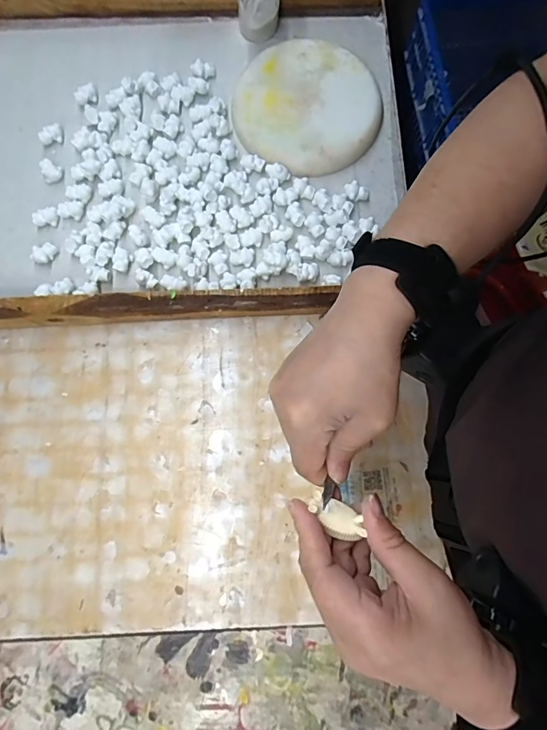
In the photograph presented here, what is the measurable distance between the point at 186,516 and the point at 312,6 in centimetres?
59.3

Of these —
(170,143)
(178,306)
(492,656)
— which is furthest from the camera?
(170,143)

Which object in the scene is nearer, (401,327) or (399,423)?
(401,327)

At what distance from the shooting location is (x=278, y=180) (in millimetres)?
452

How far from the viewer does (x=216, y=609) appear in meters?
0.406

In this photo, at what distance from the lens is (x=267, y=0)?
442 mm

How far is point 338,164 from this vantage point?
18.01 inches

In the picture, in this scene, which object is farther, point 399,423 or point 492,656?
point 399,423

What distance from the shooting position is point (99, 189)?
45.0 cm

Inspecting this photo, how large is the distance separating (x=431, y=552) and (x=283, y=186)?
0.398 m

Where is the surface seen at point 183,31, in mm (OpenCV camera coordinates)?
(-105, -393, 482)

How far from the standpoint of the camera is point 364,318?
244 mm

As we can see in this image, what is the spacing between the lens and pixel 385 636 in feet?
0.717

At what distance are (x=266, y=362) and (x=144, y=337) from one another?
130 millimetres

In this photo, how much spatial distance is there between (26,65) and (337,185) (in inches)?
15.42

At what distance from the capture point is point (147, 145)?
0.450m

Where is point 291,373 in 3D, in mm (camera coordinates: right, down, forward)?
(10, 4, 250)

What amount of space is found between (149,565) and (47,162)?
427mm

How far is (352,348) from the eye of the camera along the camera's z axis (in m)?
0.238

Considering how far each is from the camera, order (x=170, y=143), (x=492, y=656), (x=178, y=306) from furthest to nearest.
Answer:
(x=170, y=143), (x=178, y=306), (x=492, y=656)

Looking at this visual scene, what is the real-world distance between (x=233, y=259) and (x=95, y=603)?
1.154 feet

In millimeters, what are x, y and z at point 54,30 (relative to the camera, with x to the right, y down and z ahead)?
(-260, -397, 487)
